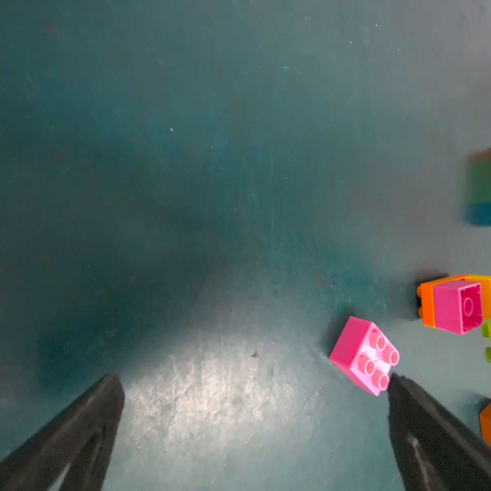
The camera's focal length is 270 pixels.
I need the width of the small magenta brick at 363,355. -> 36 mm
